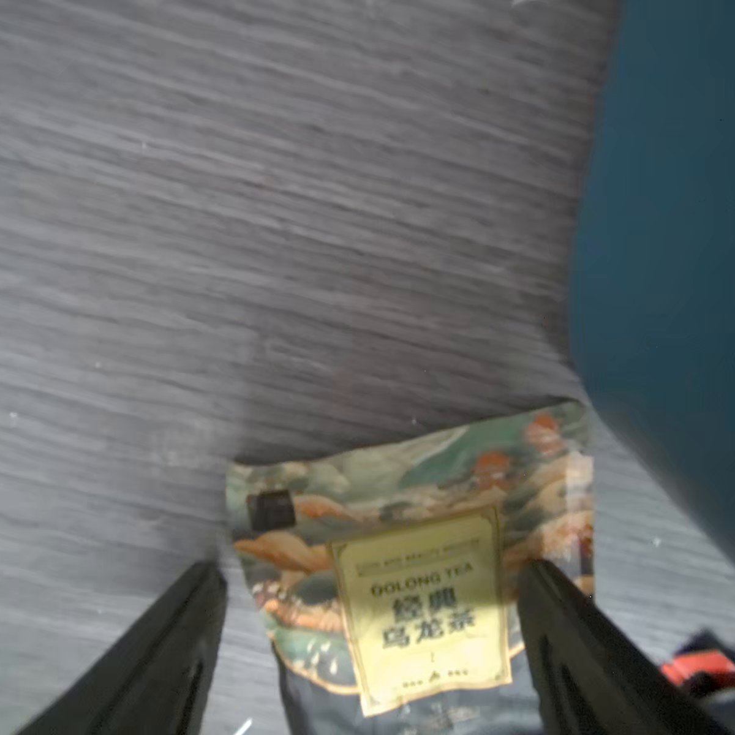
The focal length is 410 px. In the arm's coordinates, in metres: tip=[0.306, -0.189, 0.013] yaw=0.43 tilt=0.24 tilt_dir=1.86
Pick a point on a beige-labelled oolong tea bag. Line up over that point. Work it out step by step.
Beige-labelled oolong tea bag: at (426, 592)
Going straight down, the gripper lands at: (359, 588)
Offset right in the picture ≈ 0.014 m
Offset up in the picture ≈ 0.006 m
Picture right, in the arm's axes = (cos(yaw), sin(yaw)) = (cos(0.43), sin(0.43)) = (0.909, 0.417)
Picture up, in the arm's axes = (-sin(yaw), cos(yaw)) = (-0.417, 0.909)
Move = offset right * picture right + offset up * picture up = 0.014 * (0.909, 0.417) + 0.006 * (-0.417, 0.909) = (0.010, 0.011) m
Goal = tip + move = (0.306, -0.189) + (0.010, 0.011) = (0.316, -0.178) m
Length of the move = sqrt(0.010^2 + 0.011^2) = 0.015 m
Lined up already (within 0.02 m)? 0.015 < 0.02, so yes
